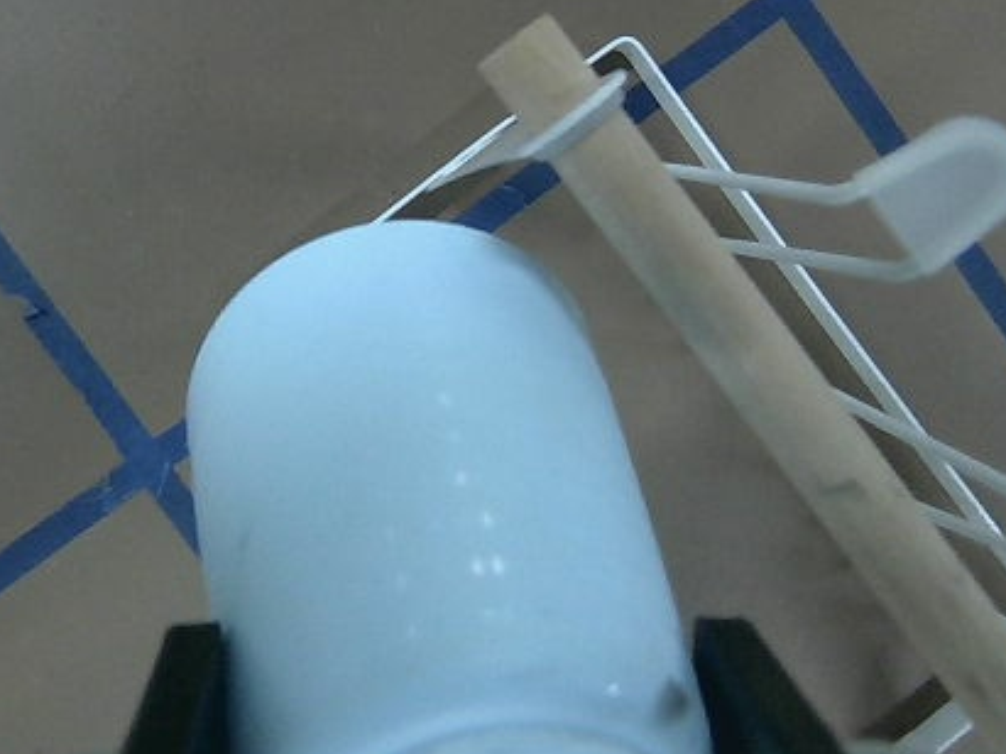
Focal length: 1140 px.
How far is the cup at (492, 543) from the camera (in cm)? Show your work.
Physical size ≈ 6.1 cm
Edges: (210, 585), (650, 521)
Apparent size = √((650 − 210)² + (585 − 521)²) = 445 px
Distance = focal length × physical size / apparent size = 1140 × 6.1 / 445 = 15.6 cm
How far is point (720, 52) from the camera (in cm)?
38.5
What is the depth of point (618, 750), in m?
0.13
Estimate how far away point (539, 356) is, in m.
0.17
